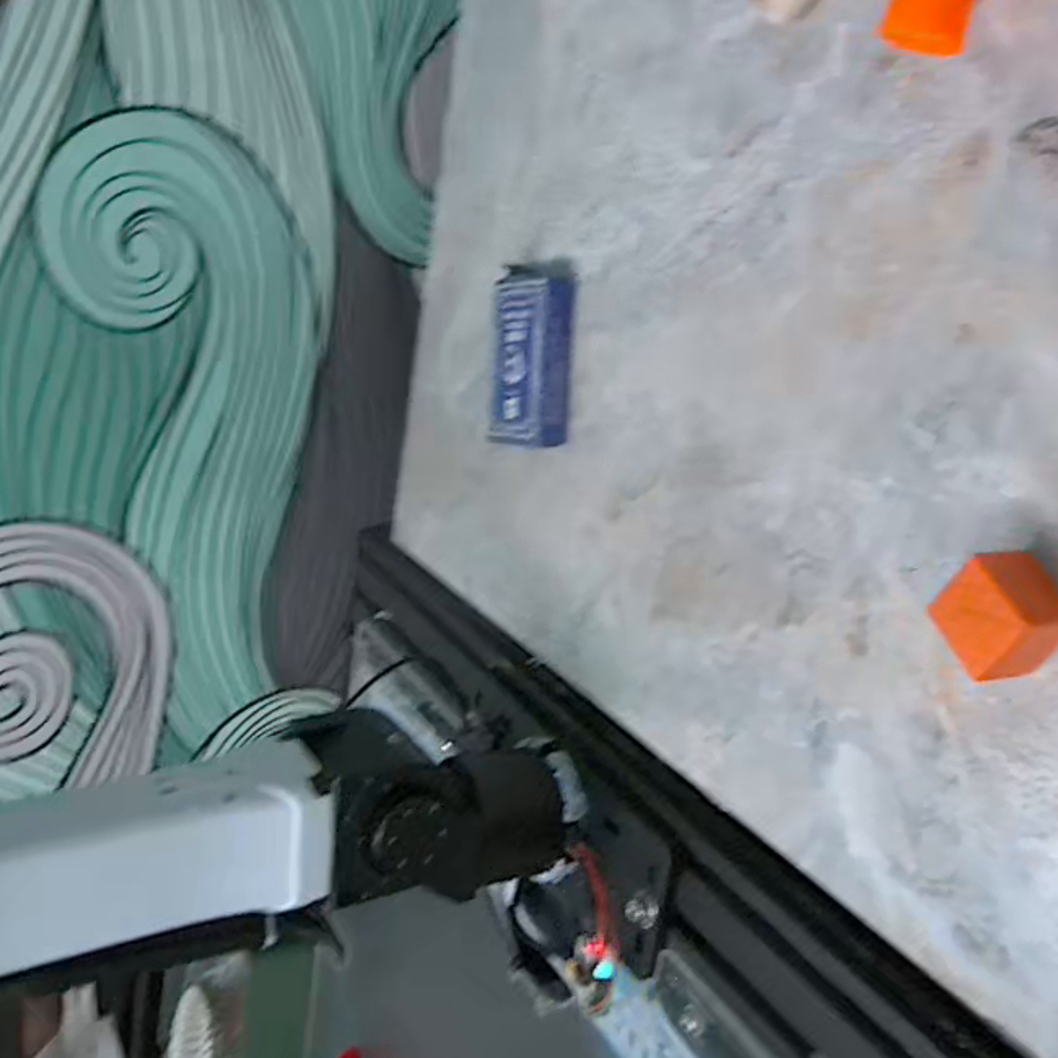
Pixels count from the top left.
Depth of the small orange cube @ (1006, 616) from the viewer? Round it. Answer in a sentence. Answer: I'd say 0.35 meters.
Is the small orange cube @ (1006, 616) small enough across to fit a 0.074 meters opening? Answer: yes
